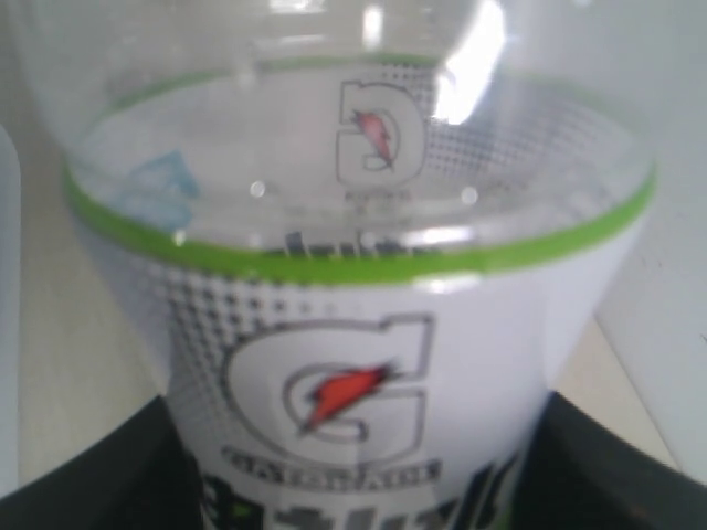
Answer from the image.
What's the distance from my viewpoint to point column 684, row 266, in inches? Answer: Around 9.9 inches.
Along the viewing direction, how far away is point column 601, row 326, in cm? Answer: Around 29.5 centimetres.
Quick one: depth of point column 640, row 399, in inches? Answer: Around 11.2 inches.
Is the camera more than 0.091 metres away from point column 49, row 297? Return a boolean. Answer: True
